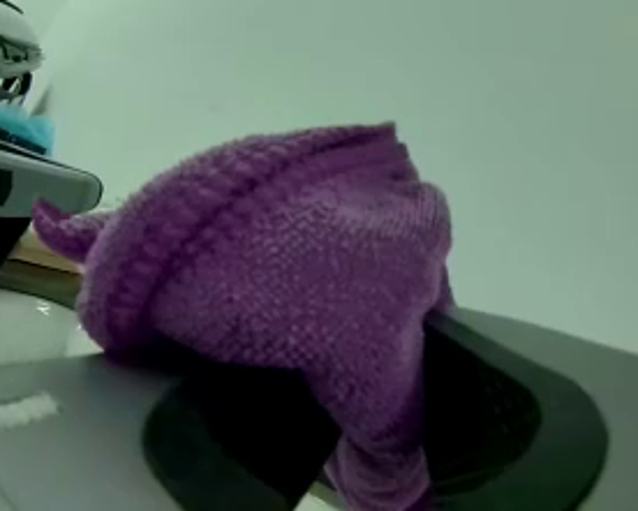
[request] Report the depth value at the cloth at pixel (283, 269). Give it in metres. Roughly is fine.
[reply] Seen from the camera, the cloth at pixel (283, 269) lies at a depth of 0.08 m.
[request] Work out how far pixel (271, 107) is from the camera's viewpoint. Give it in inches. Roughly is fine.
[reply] The camera sees pixel (271, 107) at a depth of 15 in.
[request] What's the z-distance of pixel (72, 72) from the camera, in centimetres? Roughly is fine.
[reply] The depth of pixel (72, 72) is 78 cm.
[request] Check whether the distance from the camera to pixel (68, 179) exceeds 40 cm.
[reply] No
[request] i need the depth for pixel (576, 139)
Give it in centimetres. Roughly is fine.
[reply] Pixel (576, 139) appears at a camera distance of 22 cm.
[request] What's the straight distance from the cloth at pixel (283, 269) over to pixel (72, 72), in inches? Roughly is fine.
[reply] Taking depth into account, the cloth at pixel (283, 269) and pixel (72, 72) are 42 in apart.
